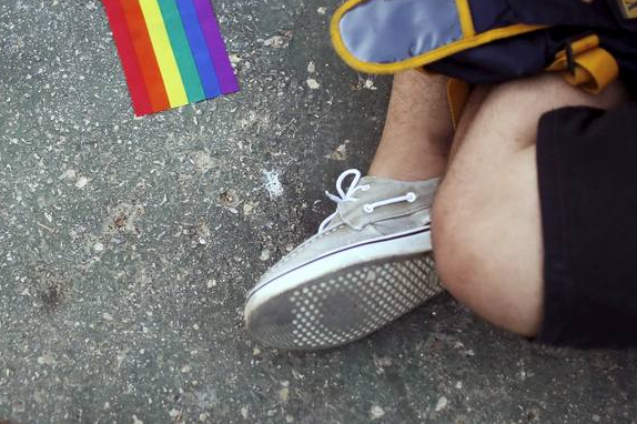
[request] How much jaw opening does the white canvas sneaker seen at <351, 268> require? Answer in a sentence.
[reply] To grasp the white canvas sneaker seen at <351, 268>, the gripper must open about 3.7 inches.
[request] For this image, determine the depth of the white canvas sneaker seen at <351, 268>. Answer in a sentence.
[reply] The white canvas sneaker seen at <351, 268> sits 41.8 inches from the camera.
